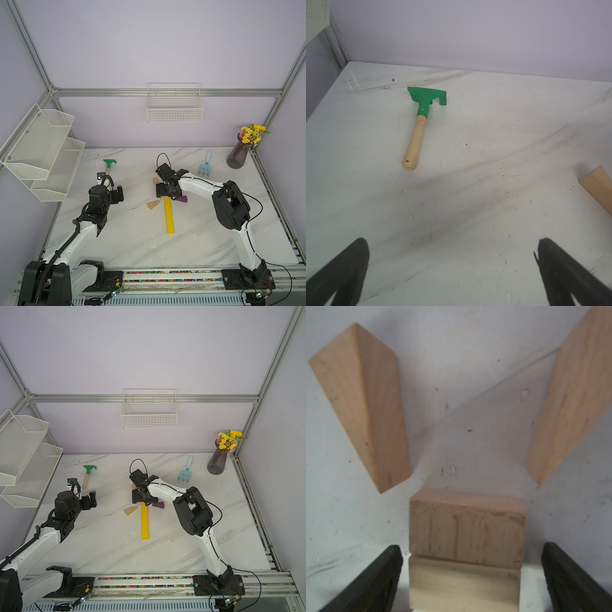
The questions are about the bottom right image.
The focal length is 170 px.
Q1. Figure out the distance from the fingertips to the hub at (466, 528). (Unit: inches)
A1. around 0.7 inches

